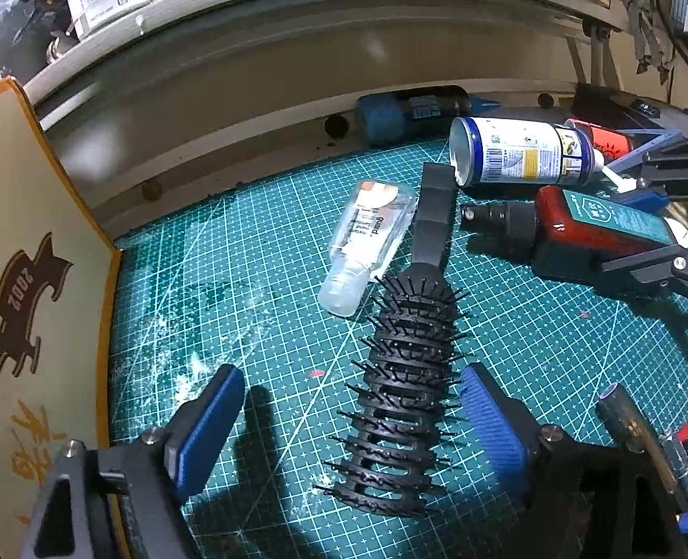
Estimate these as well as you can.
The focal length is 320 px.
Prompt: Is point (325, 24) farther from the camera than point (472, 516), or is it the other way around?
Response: point (325, 24)

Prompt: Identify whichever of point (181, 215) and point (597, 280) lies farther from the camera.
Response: point (181, 215)

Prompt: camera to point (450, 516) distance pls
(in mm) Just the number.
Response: 87

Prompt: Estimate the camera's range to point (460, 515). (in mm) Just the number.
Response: 86

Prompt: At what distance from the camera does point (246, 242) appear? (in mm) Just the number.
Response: 180

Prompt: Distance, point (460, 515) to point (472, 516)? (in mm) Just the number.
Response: 5

